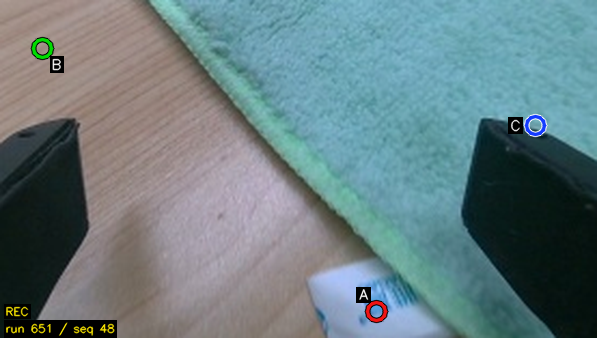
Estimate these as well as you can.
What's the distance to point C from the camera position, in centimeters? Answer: Depth: 13.5 cm.
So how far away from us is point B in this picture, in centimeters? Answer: It's about 13.2 cm away.
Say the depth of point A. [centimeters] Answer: Maybe 11.3 cm.
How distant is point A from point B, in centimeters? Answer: ~12.0 cm
